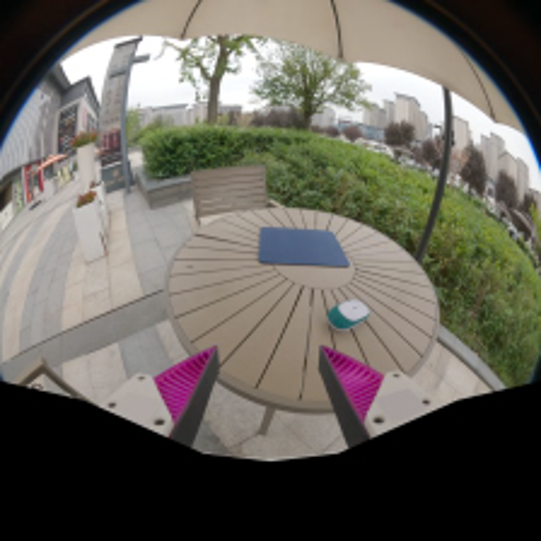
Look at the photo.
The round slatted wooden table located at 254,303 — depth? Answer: About 439 millimetres
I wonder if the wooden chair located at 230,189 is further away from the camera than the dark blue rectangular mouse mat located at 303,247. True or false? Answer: True
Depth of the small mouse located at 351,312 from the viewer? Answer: About 391 millimetres
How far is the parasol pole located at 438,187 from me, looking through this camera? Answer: About 719 millimetres
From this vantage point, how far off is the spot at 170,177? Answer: About 2938 millimetres
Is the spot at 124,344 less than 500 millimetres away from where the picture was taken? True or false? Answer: False
